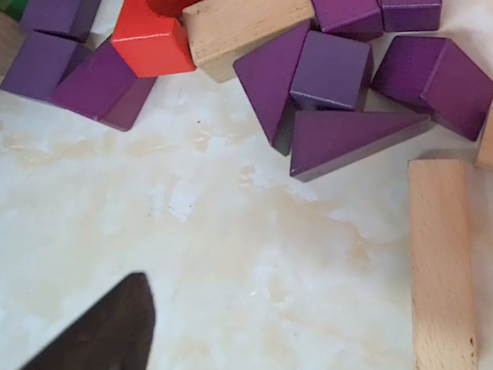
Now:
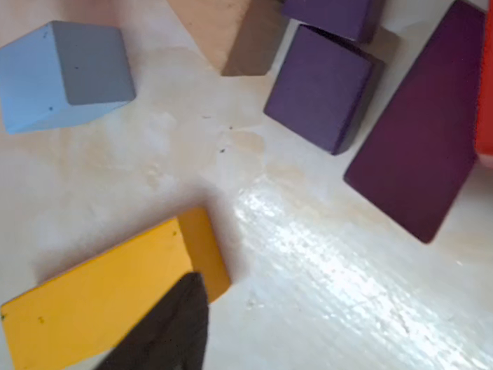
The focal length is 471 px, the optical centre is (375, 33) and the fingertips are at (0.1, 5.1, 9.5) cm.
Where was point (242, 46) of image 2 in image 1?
out of view
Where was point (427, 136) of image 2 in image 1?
[106, 70]
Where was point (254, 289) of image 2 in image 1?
out of view
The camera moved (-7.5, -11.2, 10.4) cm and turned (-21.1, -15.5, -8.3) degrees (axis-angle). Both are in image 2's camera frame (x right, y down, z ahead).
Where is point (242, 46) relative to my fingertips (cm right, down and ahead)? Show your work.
In image 1: out of view, so can't triangulate
Depth ≈ 14.9 cm
Right of the camera = (x − centre x) × depth / focal length = (242 − 375) × 14.9 / 471 = -4.2 cm
Down from the camera = (y − centre y) × depth / focal length = (46 − 33) × 14.9 / 471 = 0.4 cm
Offset = (right, down, depth) − fingertips = (-4.2, 0.4, 14.9) − (0.1, 5.1, 9.5) = (-4.3, -4.7, 5.4) cm
If I closed now, would that point be between the fingertips? no
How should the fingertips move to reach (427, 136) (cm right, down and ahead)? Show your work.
In image 1: (106, 70)
Lens distortion: small
Corrected for the turn = (106, 70) rotated by (21.1, 15.5, 8.3) degrees = (257, -131)
Parallax in y = -131 − 136 = -267 px
Pixels from centre = -131 − 33 = -164 px
Depth = (focal length × move down − pixels from centre × move ahead) / parallax = (471 × (-11.2) − (-164) × 10.4) / (-267) = (-5275.2 − (-1705.6)) / (-267) = -3569.6 / (-267) = 13.4 cm
Right of the camera ≈ 1.5 cm
Down from the camera ≈ 2.7 cm
Offset = (right, down, depth) − fingertips = (1.5, 2.7, 13.4) − (0.1, 5.1, 9.5) = (1.4, -2.4, 3.9) cm
If I closed now, would that point be between the fingertips? no
